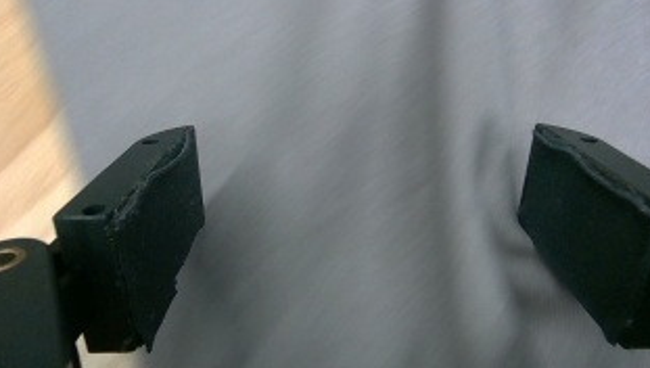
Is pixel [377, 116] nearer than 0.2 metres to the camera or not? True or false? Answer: True.
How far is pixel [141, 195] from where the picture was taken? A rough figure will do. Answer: Roughly 0.07 metres.
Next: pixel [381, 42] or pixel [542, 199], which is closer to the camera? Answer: Pixel [542, 199].
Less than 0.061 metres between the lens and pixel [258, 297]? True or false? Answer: False.
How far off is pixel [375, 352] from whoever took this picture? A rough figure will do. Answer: Roughly 0.10 metres.
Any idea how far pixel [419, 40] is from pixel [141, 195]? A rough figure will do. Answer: Roughly 0.09 metres.
